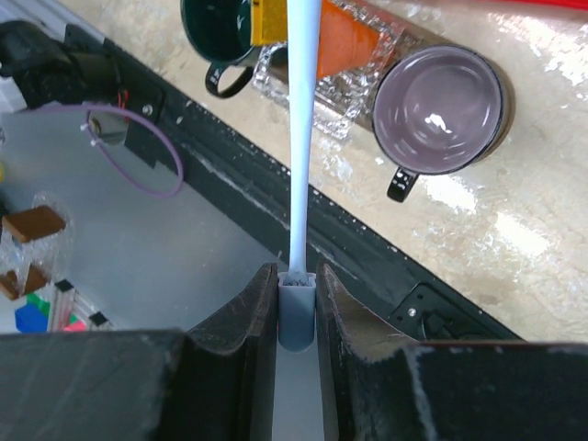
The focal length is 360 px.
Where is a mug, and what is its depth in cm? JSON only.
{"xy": [442, 103], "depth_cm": 32.1}
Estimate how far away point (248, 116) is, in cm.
44.9
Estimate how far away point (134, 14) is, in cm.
47.7
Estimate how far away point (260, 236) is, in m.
0.491
